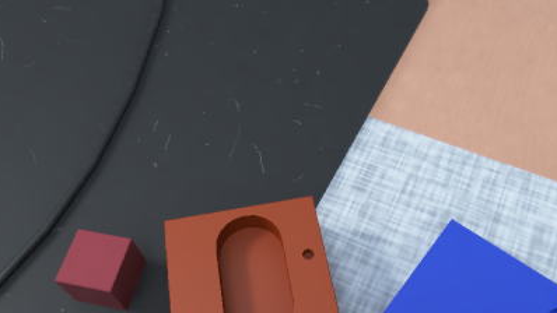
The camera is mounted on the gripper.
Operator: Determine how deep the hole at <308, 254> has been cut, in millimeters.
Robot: 5 millimetres
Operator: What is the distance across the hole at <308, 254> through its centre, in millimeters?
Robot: 6 millimetres
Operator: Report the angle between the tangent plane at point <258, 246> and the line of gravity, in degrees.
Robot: 90 deg
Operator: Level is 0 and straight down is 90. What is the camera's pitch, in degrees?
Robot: 56 deg
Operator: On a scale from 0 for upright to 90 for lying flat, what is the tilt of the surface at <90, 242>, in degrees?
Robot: 90 deg
